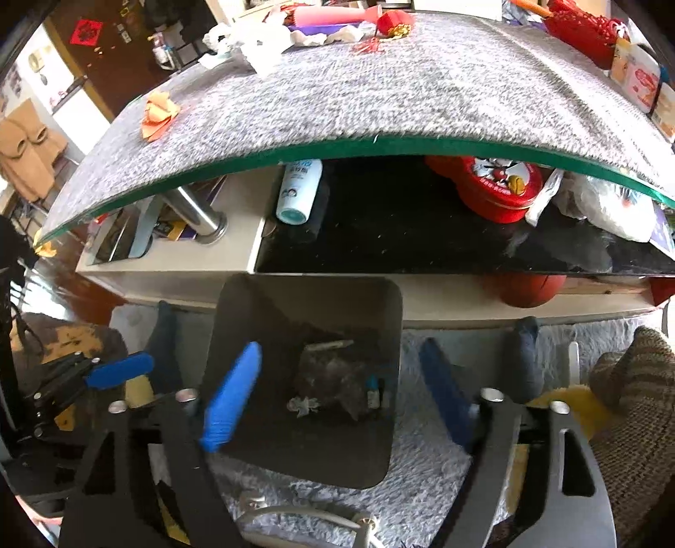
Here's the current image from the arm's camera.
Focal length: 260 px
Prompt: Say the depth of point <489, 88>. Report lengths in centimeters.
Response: Estimated at 9.9 cm.

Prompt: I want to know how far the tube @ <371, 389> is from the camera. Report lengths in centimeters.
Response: Roughly 19.7 cm.

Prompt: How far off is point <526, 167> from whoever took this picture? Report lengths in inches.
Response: Depth: 8.6 in.

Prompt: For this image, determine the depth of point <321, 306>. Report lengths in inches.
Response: It's 9.3 in away.

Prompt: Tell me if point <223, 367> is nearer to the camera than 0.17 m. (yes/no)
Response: no

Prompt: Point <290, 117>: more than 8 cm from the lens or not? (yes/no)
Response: yes

